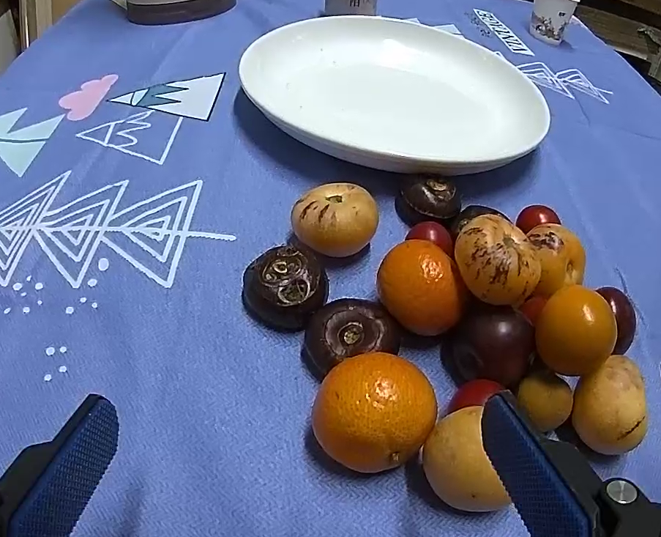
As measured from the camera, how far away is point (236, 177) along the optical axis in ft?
0.946

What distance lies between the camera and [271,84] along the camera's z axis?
1.141ft

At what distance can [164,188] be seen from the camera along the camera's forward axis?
10.87 inches

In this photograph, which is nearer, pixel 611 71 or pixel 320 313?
pixel 320 313

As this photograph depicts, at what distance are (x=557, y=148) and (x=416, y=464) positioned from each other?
0.308 meters

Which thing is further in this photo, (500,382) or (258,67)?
(258,67)

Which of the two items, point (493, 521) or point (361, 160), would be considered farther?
point (361, 160)

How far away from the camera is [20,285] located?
21.6 centimetres

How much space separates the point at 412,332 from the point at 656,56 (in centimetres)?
193.1

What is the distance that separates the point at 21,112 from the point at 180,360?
1.062 feet

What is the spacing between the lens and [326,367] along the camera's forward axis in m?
0.193

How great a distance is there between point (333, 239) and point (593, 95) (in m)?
0.433

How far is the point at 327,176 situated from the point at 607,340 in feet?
0.654

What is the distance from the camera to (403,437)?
0.150 m

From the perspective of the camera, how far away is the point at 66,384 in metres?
0.183

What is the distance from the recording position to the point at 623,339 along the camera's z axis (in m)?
0.194

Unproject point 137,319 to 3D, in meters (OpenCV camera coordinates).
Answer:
(-0.097, 0.026, 0.211)

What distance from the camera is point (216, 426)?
7.06 inches

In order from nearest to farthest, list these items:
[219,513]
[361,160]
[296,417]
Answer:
[219,513]
[296,417]
[361,160]

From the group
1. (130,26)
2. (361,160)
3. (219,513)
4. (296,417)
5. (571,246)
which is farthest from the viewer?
(130,26)

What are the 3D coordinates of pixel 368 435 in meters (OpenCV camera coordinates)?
(0.014, 0.058, 0.148)

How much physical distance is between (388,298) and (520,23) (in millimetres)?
632

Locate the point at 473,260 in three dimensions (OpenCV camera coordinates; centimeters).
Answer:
(6.0, -0.3, 18.1)
